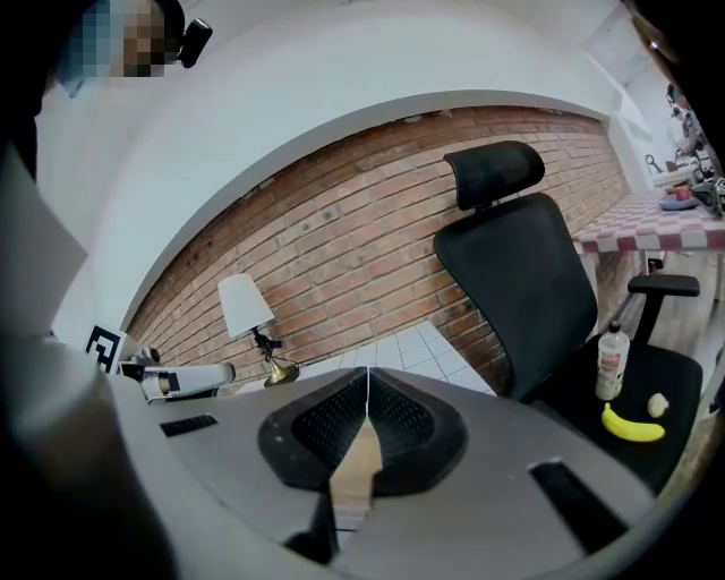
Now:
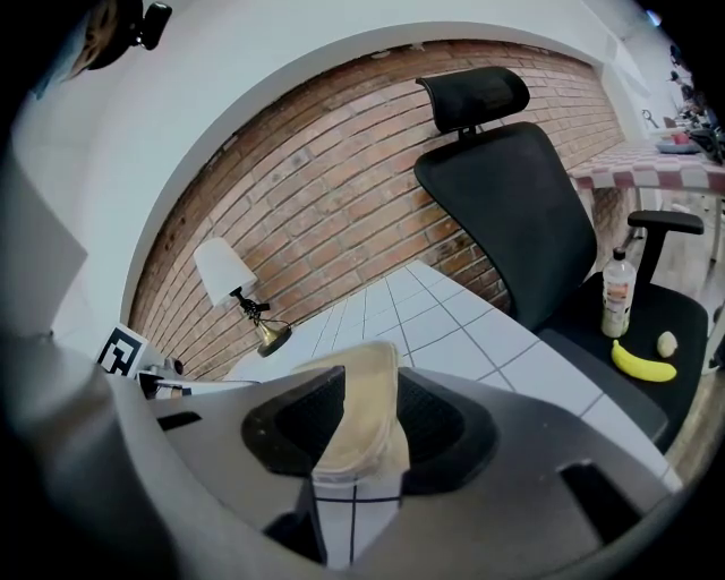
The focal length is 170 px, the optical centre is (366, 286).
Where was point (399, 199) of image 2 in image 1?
[415, 264]
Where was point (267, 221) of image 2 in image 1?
[292, 265]
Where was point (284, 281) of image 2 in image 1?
[300, 323]
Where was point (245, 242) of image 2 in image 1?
[268, 280]
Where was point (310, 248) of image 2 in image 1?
[329, 297]
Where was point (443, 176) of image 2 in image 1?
[458, 248]
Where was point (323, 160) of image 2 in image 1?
[351, 218]
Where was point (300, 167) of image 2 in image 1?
[330, 221]
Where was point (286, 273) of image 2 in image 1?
[302, 316]
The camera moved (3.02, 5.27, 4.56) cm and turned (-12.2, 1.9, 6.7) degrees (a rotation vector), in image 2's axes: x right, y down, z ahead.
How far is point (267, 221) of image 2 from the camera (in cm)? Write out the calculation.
In image 1: (292, 265)
Lens distortion: too large to triangulate
Depth ≈ 49.5 cm
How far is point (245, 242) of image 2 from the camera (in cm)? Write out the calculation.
In image 1: (268, 280)
Lens distortion: too large to triangulate
Depth ≈ 51.6 cm
